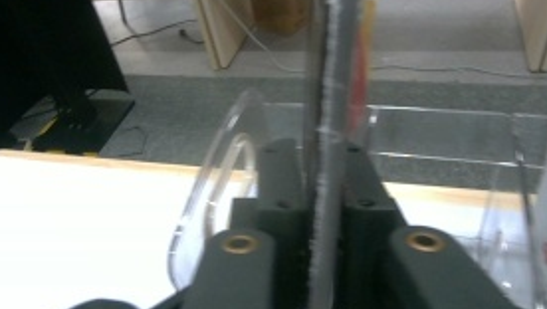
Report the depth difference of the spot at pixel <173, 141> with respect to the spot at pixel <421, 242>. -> The spot at pixel <173, 141> is 1.44 m farther back.
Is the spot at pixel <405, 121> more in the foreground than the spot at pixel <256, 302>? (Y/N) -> N
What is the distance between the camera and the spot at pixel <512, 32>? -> About 1.66 m from the camera.
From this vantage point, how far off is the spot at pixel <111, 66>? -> Roughly 1.46 m from the viewpoint.
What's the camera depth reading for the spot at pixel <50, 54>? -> The depth is 1.44 m.
